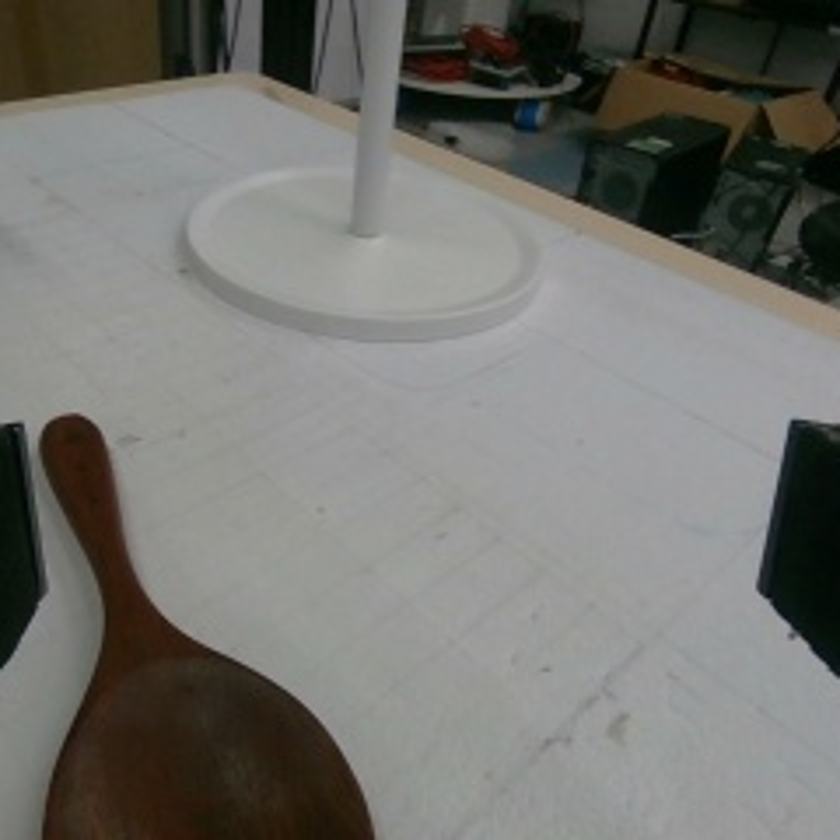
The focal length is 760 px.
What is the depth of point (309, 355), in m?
0.359
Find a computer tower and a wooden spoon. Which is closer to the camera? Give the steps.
Computer tower: at (757, 173), depth ≈ 155.8 cm
Wooden spoon: at (201, 757), depth ≈ 18.4 cm
Compare the depths: 18.4 < 155.8
Closer: wooden spoon
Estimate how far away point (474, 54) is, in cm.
273.9
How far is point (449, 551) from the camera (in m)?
0.267
